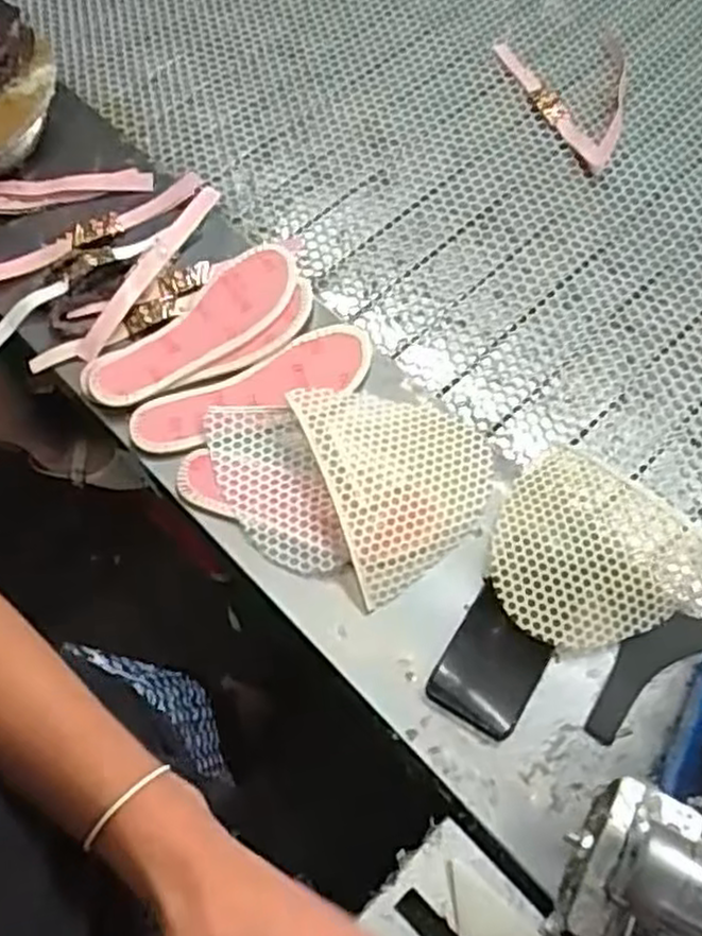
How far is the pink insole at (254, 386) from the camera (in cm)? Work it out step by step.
Endpoints: (130, 435), (373, 347)
Actual span ≈ 25.2 cm
Span in the image = √((373 − 130)² + (435 − 347)²) = 258 px
Focal length ≈ 780 px
Distance from the camera = focal length × actual span / span in the image = 780 × 25.2 / 258 = 76.2 cm
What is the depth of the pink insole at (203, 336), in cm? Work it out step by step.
Endpoints: (96, 402), (294, 259)
Actual span ≈ 24.7 cm
Span in the image = √((294 − 96)² + (402 − 259)²) = 244 px
Distance from the camera = focal length × actual span / span in the image = 780 × 24.7 / 244 = 79.0 cm
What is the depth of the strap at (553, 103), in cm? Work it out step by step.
Endpoints: (497, 42), (596, 175)
Actual span ≈ 20.4 cm
Span in the image = √((596 − 497)² + (175 − 42)²) = 166 px
Distance from the camera = focal length × actual span / span in the image = 780 × 20.4 / 166 = 95.9 cm
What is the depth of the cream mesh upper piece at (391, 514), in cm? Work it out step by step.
Endpoints: (295, 390), (379, 609)
Actual span ≈ 21.5 cm
Span in the image = √((379 − 295)² + (609 − 390)²) = 235 px
Distance from the camera = focal length × actual span / span in the image = 780 × 21.5 / 235 = 71.4 cm
